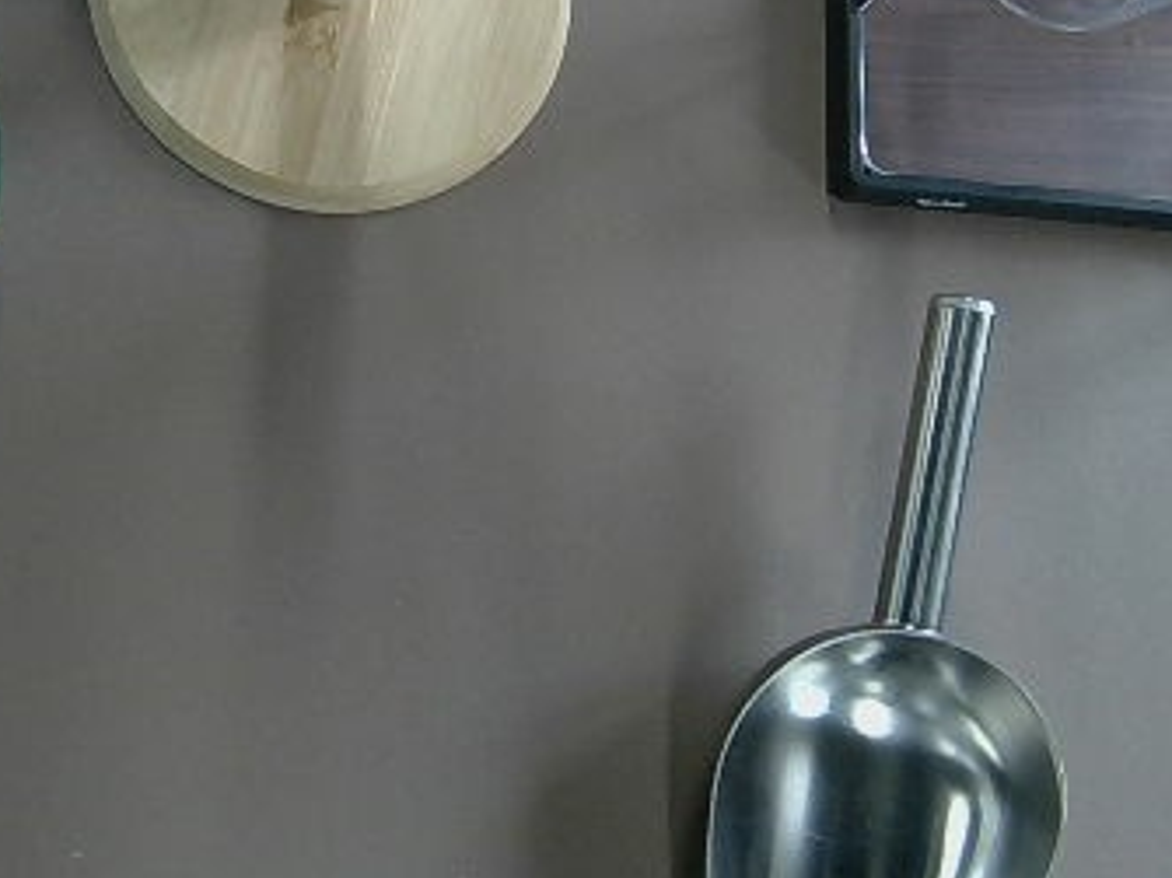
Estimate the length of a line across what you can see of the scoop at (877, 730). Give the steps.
True size ≈ 8.5 cm
Edge pixels: (730, 725), (1052, 737)
Apparent size = √((1052 − 730)² + (737 − 725)²) = 322 px
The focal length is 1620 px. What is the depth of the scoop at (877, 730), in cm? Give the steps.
Depth = focal length × true size / apparent size = 1620 × 8.5 / 322 = 42.8 cm
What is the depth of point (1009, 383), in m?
0.51
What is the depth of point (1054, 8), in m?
0.50
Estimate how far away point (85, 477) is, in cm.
46.5
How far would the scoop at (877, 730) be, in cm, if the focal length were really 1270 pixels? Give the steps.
Depth = focal length × true size / apparent size = 1270 × 8.5 / 322 = 33.5 cm
